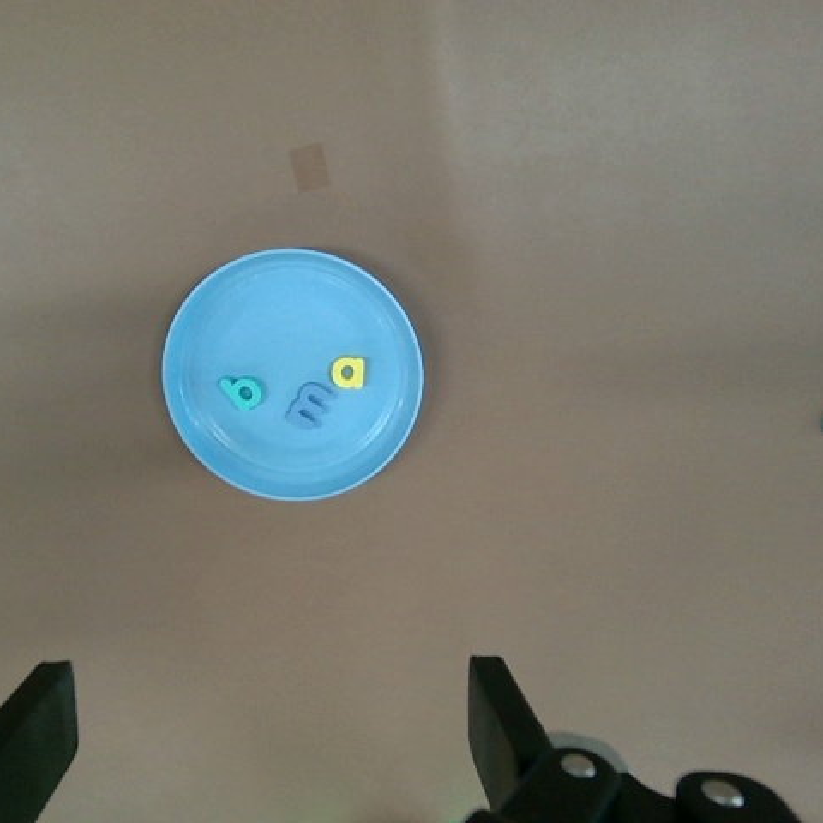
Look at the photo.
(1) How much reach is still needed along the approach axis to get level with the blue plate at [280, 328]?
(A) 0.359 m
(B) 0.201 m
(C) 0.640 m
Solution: A
